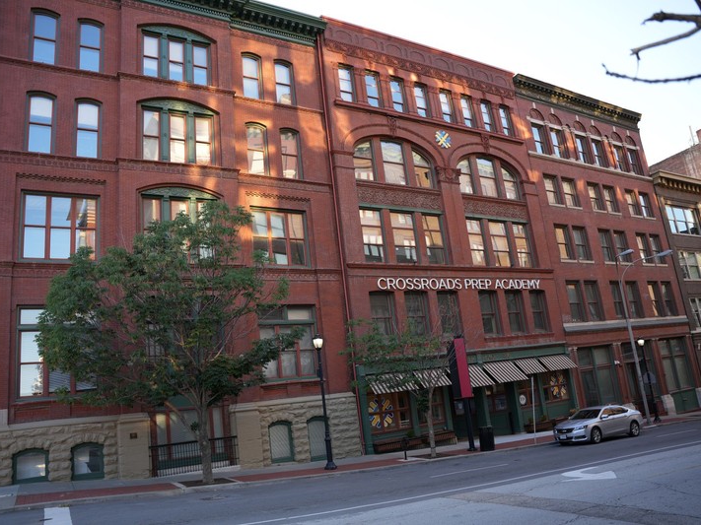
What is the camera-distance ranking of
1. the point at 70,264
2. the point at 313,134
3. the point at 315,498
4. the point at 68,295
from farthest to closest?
the point at 313,134
the point at 70,264
the point at 68,295
the point at 315,498

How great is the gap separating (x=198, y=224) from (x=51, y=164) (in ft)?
24.7

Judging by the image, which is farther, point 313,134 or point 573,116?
point 573,116

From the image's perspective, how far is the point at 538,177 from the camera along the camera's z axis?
36267 mm

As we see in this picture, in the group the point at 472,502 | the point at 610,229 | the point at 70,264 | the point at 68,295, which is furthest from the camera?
the point at 610,229

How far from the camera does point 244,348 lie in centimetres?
2315

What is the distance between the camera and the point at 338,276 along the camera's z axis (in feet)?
87.6

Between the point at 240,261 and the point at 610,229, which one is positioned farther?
the point at 610,229

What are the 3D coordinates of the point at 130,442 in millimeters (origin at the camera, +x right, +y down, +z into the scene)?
(-8001, 6567, 20270)

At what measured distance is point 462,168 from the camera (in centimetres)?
3330

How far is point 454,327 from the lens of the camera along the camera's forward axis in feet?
95.6

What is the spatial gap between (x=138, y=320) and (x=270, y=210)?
10136mm

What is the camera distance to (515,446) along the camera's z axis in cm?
2419

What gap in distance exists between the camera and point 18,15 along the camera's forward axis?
22.7 m

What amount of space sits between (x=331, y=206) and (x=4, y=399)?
15.8 metres

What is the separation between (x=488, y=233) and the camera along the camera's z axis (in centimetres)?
3242

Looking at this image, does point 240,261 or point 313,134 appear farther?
point 313,134

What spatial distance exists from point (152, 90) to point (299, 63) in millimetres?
8151

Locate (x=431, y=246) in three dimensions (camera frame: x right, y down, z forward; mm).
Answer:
(4401, -859, 30192)

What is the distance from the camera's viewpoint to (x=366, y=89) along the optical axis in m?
30.7

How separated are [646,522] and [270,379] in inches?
679

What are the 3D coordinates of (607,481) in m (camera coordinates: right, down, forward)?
(5.77, 4.91, 12.42)

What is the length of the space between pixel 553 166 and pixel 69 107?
29291mm
